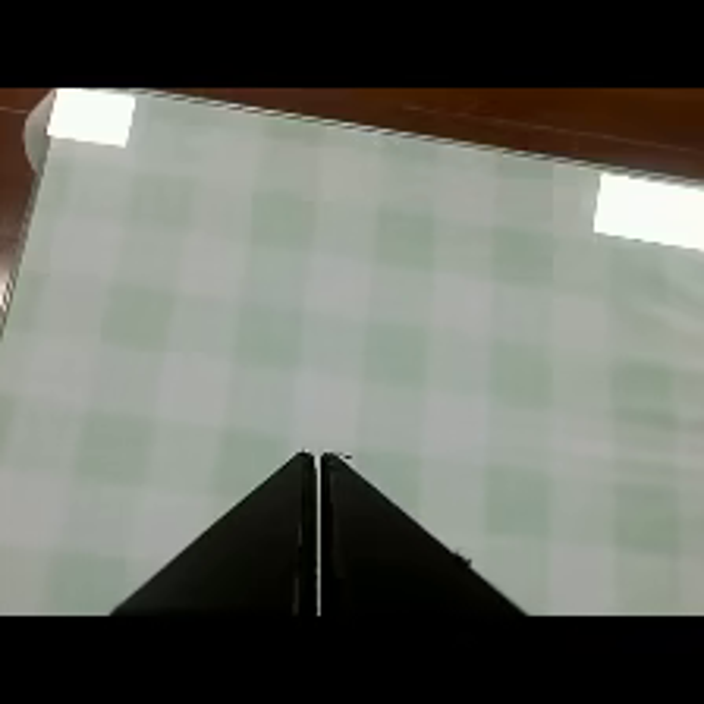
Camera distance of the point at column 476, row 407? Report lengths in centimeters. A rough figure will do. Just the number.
46
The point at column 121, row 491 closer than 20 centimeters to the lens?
no
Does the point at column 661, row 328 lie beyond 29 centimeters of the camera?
yes
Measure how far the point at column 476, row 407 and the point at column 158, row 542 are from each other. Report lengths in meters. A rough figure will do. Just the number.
0.20
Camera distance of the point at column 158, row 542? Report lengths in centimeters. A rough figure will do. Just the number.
41
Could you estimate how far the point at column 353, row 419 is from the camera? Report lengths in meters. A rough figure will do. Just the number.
0.45
